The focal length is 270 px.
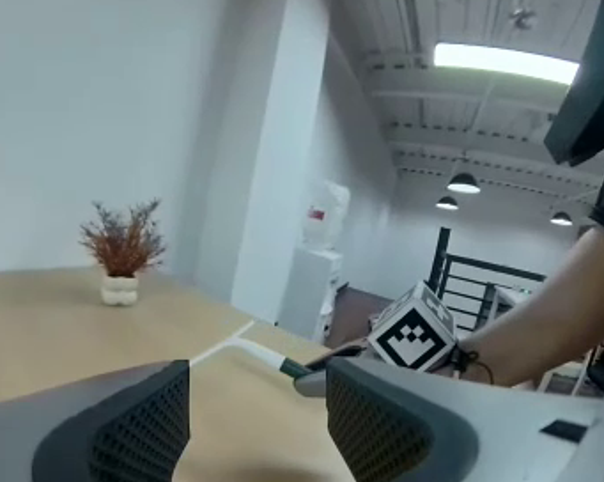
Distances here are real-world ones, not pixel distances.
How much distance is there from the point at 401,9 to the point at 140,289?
3.309 meters

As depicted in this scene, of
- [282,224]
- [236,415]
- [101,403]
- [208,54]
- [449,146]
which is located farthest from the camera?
[449,146]

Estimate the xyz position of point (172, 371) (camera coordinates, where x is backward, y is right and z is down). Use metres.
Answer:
(-0.083, -0.045, 0.047)

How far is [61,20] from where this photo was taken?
19.40 inches

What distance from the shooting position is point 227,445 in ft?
1.046

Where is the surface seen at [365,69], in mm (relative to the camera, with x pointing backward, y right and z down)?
(-3331, 941, -2359)

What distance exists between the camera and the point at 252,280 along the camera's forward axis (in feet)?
4.912

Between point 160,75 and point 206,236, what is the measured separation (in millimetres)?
845

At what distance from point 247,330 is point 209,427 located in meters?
0.373

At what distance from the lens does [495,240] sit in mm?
4954

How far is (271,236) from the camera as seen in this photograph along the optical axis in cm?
157.1

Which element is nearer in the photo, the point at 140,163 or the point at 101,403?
the point at 101,403

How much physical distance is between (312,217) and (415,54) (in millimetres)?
2636

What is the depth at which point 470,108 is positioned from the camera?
12.530 ft

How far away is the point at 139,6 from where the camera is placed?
0.717 m

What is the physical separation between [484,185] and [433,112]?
76.00 inches

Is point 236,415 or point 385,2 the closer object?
point 236,415

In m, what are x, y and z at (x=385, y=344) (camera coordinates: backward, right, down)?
(-0.271, 0.089, 0.108)

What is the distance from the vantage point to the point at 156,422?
0.068 metres

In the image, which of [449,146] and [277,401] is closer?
[277,401]

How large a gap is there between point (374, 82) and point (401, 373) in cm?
419.8

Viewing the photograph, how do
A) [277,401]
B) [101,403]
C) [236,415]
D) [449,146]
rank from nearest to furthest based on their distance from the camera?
[101,403]
[236,415]
[277,401]
[449,146]

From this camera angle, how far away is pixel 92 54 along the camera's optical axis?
63.8 centimetres
